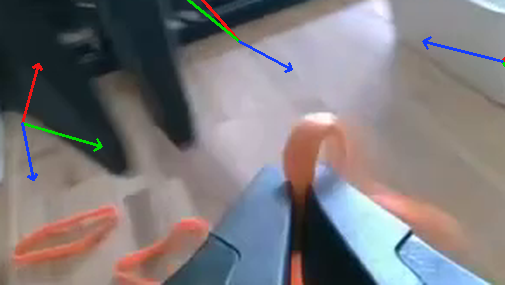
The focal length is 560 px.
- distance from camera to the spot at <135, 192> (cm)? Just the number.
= 42.4
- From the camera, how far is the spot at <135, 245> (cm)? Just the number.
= 37.9
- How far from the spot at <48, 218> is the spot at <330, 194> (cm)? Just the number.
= 37.5
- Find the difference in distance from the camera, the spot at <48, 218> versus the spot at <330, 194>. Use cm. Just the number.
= 33.3
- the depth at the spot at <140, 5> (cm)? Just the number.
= 12.6
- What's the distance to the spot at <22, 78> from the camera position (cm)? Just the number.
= 12.2
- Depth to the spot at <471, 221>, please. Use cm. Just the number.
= 33.3
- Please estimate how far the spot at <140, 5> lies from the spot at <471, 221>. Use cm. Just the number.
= 26.9
